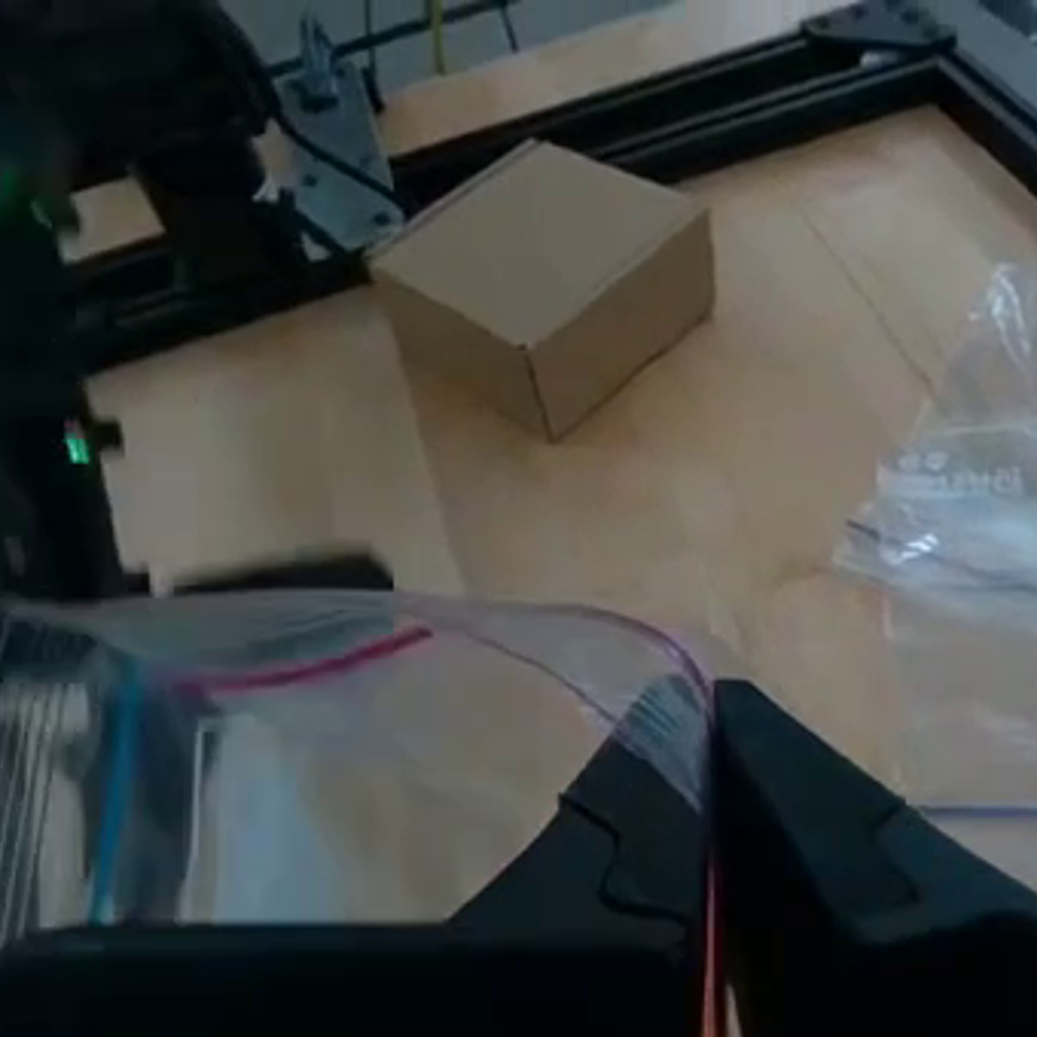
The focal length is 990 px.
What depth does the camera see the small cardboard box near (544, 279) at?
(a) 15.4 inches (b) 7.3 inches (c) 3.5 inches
a
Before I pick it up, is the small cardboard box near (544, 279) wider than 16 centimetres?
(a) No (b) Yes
a
